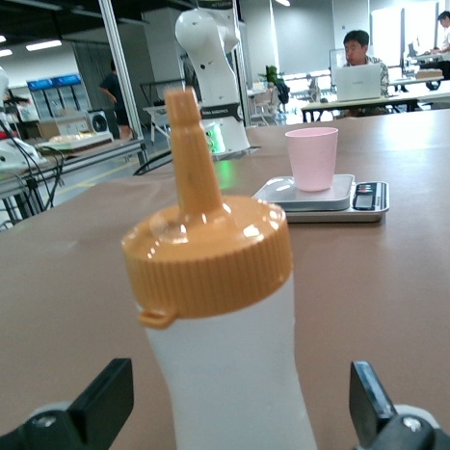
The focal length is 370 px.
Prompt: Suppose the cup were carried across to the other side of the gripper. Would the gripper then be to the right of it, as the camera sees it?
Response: yes

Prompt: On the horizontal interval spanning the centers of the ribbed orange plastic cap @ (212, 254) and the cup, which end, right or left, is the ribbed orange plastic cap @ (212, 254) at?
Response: left

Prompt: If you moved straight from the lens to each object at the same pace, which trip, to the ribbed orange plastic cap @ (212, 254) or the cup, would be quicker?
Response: the ribbed orange plastic cap

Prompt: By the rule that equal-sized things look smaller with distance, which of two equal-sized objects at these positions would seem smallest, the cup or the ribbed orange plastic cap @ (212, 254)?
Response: the cup

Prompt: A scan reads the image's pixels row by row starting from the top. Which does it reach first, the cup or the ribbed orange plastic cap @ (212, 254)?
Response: the cup

